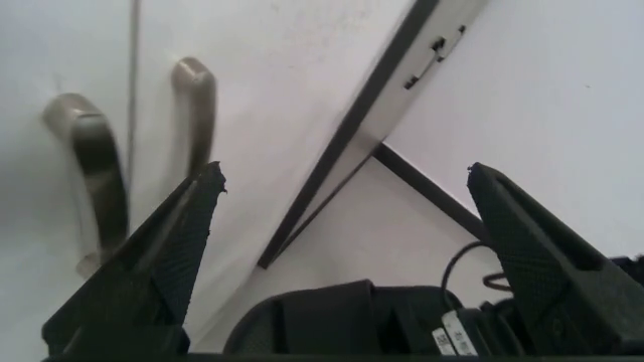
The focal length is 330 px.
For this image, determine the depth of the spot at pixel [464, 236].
Roughly 121.8 cm

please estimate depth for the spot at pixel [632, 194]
Roughly 86.8 cm

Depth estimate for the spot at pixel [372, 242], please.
Roughly 100.2 cm

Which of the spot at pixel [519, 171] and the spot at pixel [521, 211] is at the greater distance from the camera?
The spot at pixel [519, 171]

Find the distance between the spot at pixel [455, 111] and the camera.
Roughly 97.6 cm

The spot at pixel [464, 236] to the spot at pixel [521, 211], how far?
Roughly 123.3 cm

